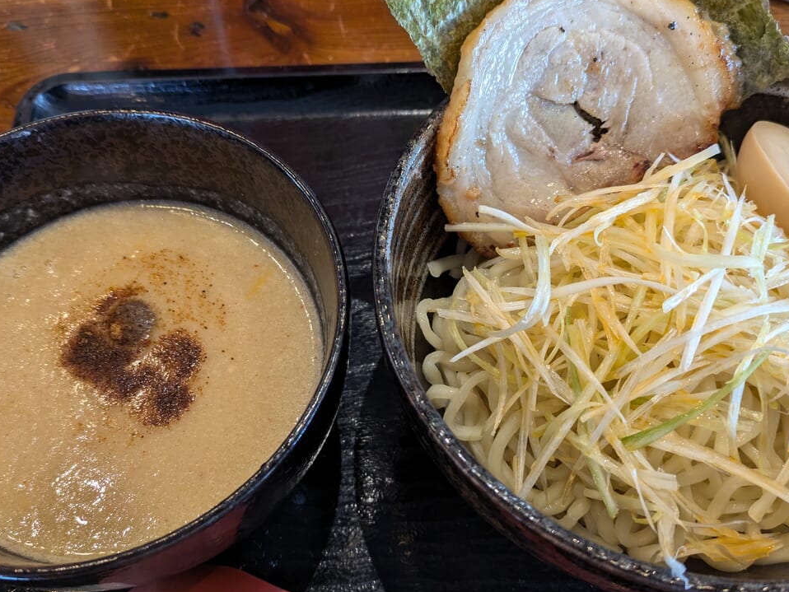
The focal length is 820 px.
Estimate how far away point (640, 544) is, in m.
0.227
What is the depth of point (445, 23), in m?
0.242
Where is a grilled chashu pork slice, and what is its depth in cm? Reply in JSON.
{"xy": [577, 92], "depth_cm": 25.2}
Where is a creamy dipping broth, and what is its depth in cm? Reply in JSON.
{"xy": [116, 376], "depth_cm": 24.4}
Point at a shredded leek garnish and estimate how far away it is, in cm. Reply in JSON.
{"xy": [662, 372], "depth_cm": 22.8}
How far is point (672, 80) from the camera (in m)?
0.252
